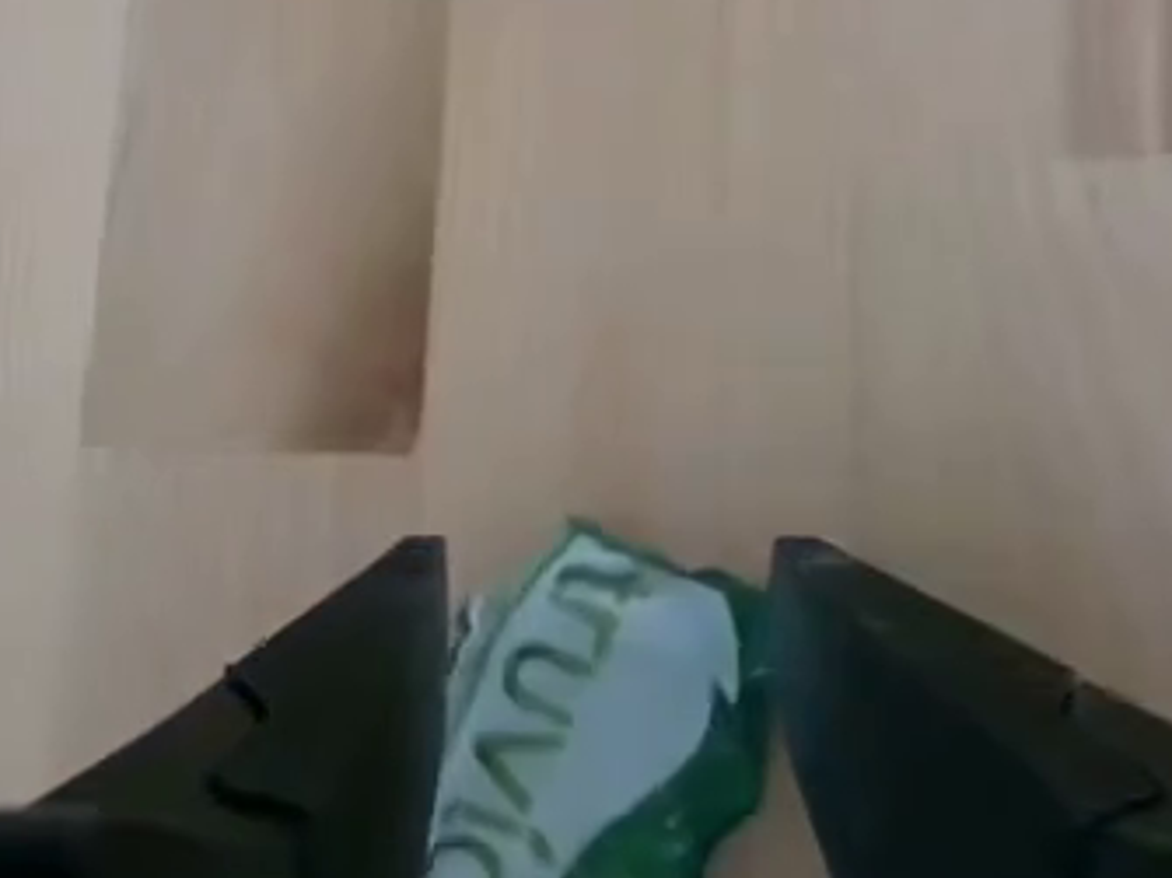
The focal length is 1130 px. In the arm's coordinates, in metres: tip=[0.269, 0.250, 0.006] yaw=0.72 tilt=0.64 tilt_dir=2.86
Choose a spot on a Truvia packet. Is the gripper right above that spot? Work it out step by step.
Truvia packet: at (575, 767)
Spot straight below the gripper: (627, 579)
Gap right in the picture ≈ -0.006 m
Gap up in the picture ≈ -0.019 m
Picture right, in the arm's axes = (cos(yaw), sin(yaw)) = (cos(0.72), sin(0.72)) = (0.752, 0.659)
Picture up, in the arm's axes = (-sin(yaw), cos(yaw)) = (-0.659, 0.752)
Move = gap right × picture right + gap up × picture up = -0.006 × (0.752, 0.659) + (-0.019) × (-0.659, 0.752) = (0.008, -0.018) m
New position = tip + move = (0.269, 0.250) + (0.008, -0.018) = (0.277, 0.232) m
Distance to move = √(0.008² + (-0.018)²) = 0.01970 m
Lined up (within 0.02 m)? 0.01970 < 0.02, so yes
